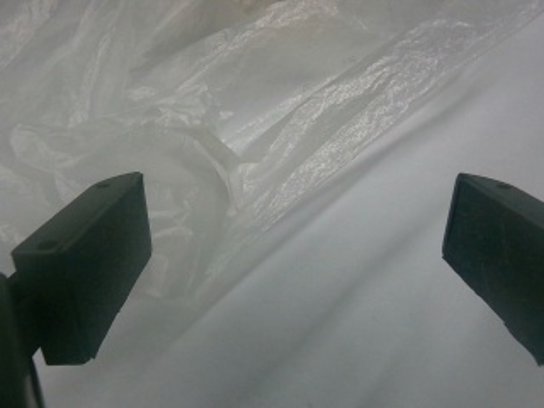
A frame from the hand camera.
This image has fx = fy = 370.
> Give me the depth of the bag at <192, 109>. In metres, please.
0.213
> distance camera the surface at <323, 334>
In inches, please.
4.9
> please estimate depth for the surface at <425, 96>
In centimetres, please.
21.2
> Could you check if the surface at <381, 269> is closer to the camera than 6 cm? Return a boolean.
false
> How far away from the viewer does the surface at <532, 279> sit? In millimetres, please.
72
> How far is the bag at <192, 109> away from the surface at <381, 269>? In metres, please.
0.139
